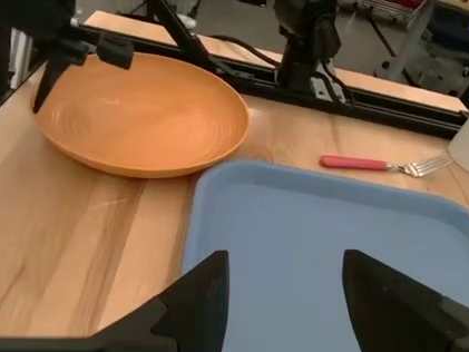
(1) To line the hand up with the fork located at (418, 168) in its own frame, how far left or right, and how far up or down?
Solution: Right 0.219 metres, down 0.074 metres
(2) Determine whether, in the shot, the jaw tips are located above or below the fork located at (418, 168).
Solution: Below
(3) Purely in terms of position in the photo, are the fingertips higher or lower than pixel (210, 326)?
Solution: Higher
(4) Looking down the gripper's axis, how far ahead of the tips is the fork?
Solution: 0.384 metres
